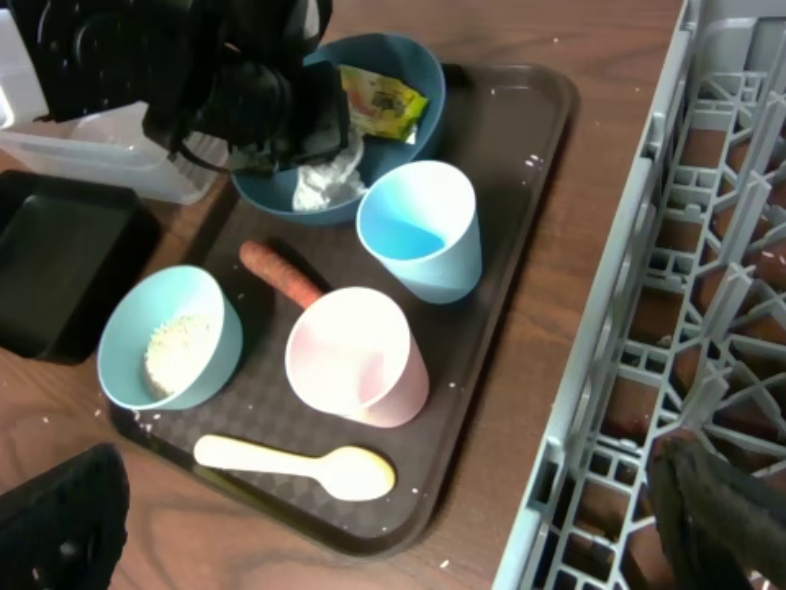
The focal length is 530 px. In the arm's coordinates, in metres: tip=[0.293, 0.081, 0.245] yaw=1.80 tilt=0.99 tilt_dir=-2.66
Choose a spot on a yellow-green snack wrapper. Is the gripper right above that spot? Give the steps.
Yellow-green snack wrapper: at (388, 105)
Going straight down, the gripper lands at: (508, 549)
Gap right in the picture ≈ -0.071 m
Gap up in the picture ≈ 0.348 m
Picture right, in the arm's axes = (cos(yaw), sin(yaw)) = (cos(1.80), sin(1.80)) = (-0.227, 0.974)
Picture up, in the arm's axes = (-sin(yaw), cos(yaw)) = (-0.974, -0.227)
Move = gap right · picture right + gap up · picture up = -0.071 · (-0.227, 0.974) + 0.348 · (-0.974, -0.227) = (-0.323, -0.148) m
New position = tip + move = (0.293, 0.081) + (-0.323, -0.148) = (-0.030, -0.067) m
Distance to move = √((-0.323)² + (-0.148)²) = 0.355 m
Lined up (within 0.02 m)? 0.355 ≥ 0.02, so no
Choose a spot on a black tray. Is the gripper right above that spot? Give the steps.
Black tray: at (508, 105)
Going straight down, the gripper lands at: (508, 549)
Gap right in the picture ≈ 0.026 m
Gap up in the picture ≈ 0.347 m
Picture right, in the arm's axes = (cos(yaw), sin(yaw)) = (cos(1.80), sin(1.80)) = (-0.227, 0.974)
Picture up, in the arm's axes = (-sin(yaw), cos(yaw)) = (-0.974, -0.227)
Move = gap right · picture right + gap up · picture up = 0.026 · (-0.227, 0.974) + 0.347 · (-0.974, -0.227) = (-0.344, -0.053) m
New position = tip + move = (0.293, 0.081) + (-0.344, -0.053) = (-0.051, 0.028) m
Distance to move = √((-0.344)² + (-0.053)²) = 0.348 m
Lined up (within 0.02 m)? 0.348 ≥ 0.02, so no
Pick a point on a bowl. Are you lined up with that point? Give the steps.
Bowl: at (177, 292)
Going straight down, the gripper lands at: (508, 549)
Gap right in the picture ≈ -0.261 m
Gap up in the picture ≈ 0.202 m
Picture right, in the arm's axes = (cos(yaw), sin(yaw)) = (cos(1.80), sin(1.80)) = (-0.227, 0.974)
Picture up, in the arm's axes = (-sin(yaw), cos(yaw)) = (-0.974, -0.227)
Move = gap right · picture right + gap up · picture up = -0.261 · (-0.227, 0.974) + 0.202 · (-0.974, -0.227) = (-0.138, -0.300) m
New position = tip + move = (0.293, 0.081) + (-0.138, -0.300) = (0.155, -0.219) m
Distance to move = √((-0.138)² + (-0.300)²) = 0.330 m
Lined up (within 0.02 m)? 0.330 ≥ 0.02, so no
